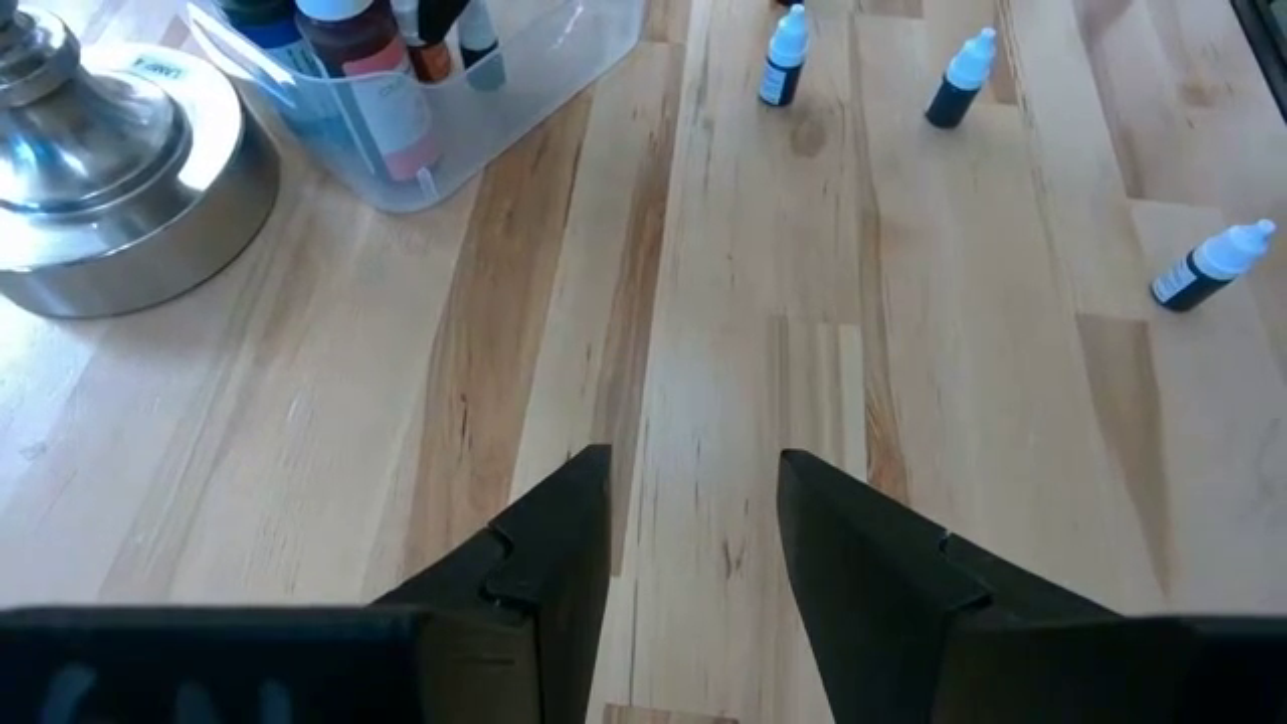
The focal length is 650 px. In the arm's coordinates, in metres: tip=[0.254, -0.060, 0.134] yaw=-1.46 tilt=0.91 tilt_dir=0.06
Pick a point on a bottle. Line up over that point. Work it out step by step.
Bottle: pixel (1227, 254)
Going straight down, the gripper lands at: (658, 632)
Offset right in the picture ~ 0.226 m
Offset up in the picture ~ 0.133 m
Picture right, in the arm's axes = (cos(yaw), sin(yaw)) = (cos(-1.46), sin(-1.46)) = (0.111, -0.994)
Picture up, in the arm's axes = (-sin(yaw), cos(yaw)) = (0.994, 0.111)
Move = offset right * picture right + offset up * picture up = 0.226 * (0.111, -0.994) + 0.133 * (0.994, 0.111) = (0.157, -0.210) m
New position = tip + move = (0.254, -0.060) + (0.157, -0.210) = (0.411, -0.270) m
Length of the move = sqrt(0.157**2 + (-0.210)**2) = 0.262 m
Lined up before the move (within 0.02 m)? 0.262 >= 0.02, so no
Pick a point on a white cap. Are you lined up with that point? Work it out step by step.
White cap: pixel (972, 63)
Going straight down, the gripper lands at: (658, 632)
Offset right in the picture ~ 0.148 m
Offset up in the picture ~ 0.242 m
Picture right, in the arm's axes = (cos(yaw), sin(yaw)) = (cos(-1.46), sin(-1.46)) = (0.111, -0.994)
Picture up, in the arm's axes = (-sin(yaw), cos(yaw)) = (0.994, 0.111)
Move = offset right * picture right + offset up * picture up = 0.148 * (0.111, -0.994) + 0.242 * (0.994, 0.111) = (0.257, -0.120) m
New position = tip + move = (0.254, -0.060) + (0.257, -0.120) = (0.511, -0.180) m
Length of the move = sqrt(0.257**2 + (-0.120)**2) = 0.284 m
Lined up (within 0.02 m)? 0.284 >= 0.02, so no
